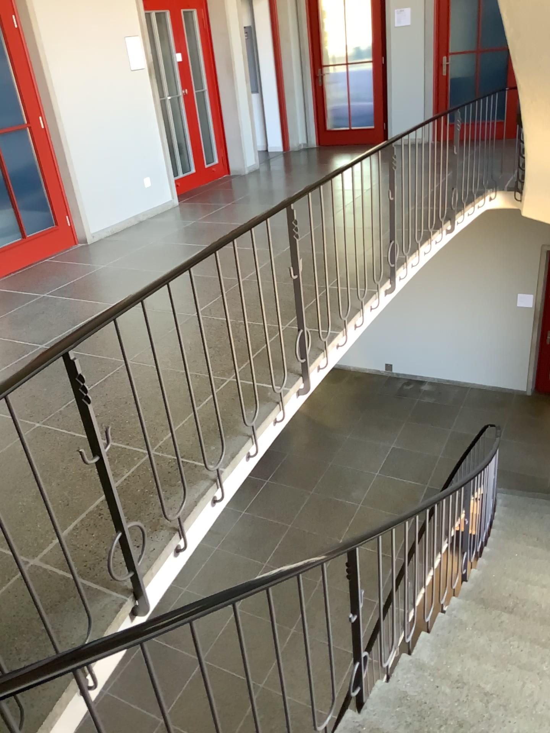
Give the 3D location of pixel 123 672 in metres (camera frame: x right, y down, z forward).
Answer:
(-0.46, 0.95, 1.84)

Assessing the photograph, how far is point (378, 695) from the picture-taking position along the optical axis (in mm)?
2605

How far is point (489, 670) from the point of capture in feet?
9.86

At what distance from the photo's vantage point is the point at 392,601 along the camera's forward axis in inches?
109

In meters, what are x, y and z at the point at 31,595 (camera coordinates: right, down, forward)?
(-0.78, 0.76, 1.95)

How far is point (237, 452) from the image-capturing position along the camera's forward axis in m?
2.67

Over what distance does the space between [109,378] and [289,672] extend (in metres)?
1.77

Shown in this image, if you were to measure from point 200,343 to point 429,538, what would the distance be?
5.85ft

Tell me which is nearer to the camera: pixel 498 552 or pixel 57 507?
pixel 57 507

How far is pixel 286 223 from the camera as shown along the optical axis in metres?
2.76

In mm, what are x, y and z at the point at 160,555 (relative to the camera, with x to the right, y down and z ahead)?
(-395, 687, 2115)

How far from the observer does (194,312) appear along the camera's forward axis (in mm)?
2268

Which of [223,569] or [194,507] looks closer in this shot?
[194,507]

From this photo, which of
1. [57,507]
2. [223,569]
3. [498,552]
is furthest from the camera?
[498,552]

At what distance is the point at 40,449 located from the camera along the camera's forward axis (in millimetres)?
2686

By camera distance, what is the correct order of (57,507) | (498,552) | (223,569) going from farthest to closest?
(498,552), (223,569), (57,507)

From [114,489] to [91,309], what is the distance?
2.22 m

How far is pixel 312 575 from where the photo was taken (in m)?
2.01

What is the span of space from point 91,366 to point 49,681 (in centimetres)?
183

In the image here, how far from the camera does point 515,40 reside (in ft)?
8.81

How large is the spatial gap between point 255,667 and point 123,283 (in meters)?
3.47

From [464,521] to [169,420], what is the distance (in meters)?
2.26
